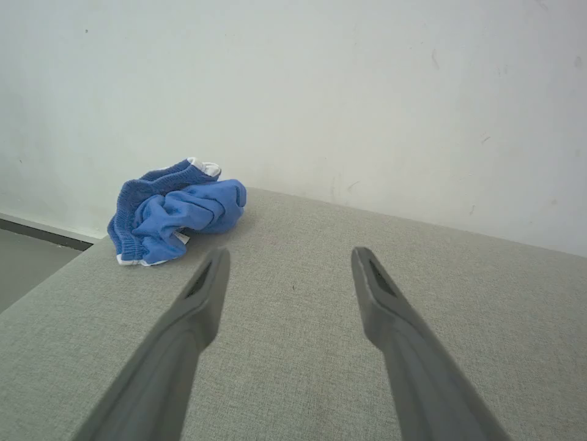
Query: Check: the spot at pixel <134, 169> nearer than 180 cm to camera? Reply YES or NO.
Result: YES.
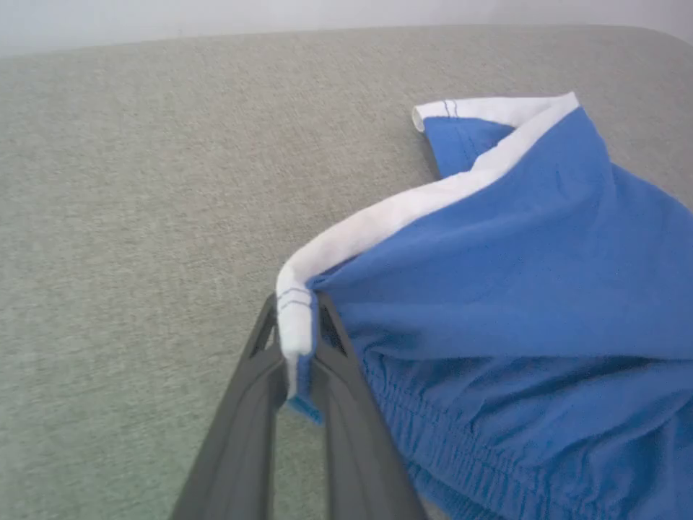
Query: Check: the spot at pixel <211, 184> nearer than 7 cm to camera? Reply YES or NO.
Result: NO.
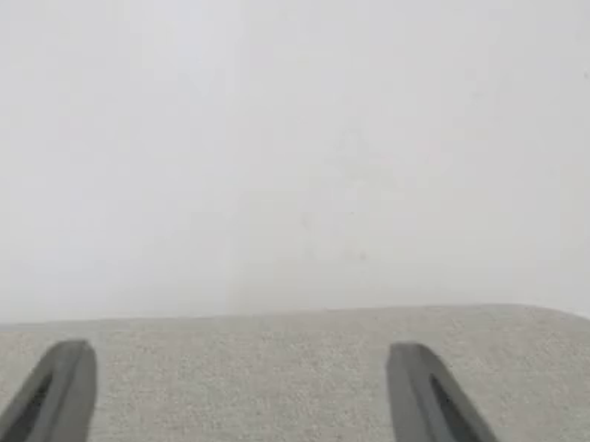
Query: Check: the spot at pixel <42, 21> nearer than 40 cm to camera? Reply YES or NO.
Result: NO.
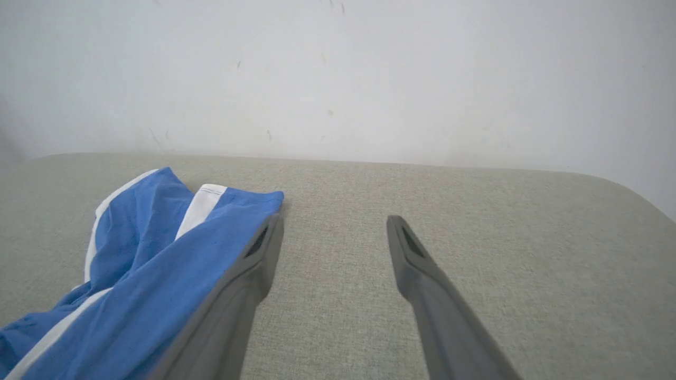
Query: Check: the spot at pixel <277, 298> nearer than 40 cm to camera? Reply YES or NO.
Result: YES.
